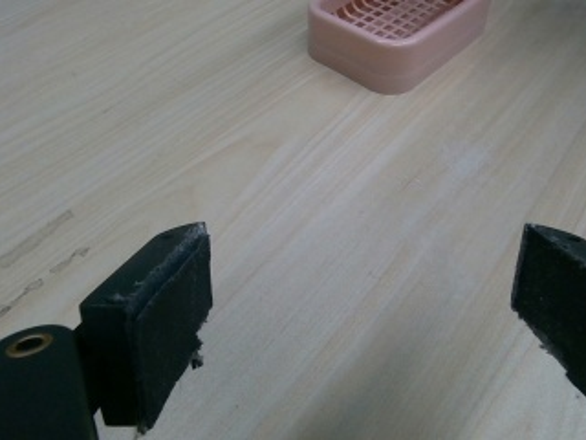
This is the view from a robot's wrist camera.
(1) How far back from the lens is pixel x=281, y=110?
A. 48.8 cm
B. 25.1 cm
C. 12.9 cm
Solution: B
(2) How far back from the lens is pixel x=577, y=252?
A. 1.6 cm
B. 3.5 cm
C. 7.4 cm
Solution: C
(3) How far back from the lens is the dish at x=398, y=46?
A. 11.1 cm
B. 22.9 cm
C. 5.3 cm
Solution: B
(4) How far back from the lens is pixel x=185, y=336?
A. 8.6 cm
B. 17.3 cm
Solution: A
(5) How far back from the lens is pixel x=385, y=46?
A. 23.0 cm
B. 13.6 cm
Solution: A
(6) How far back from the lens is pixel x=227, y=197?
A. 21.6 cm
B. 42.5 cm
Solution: A
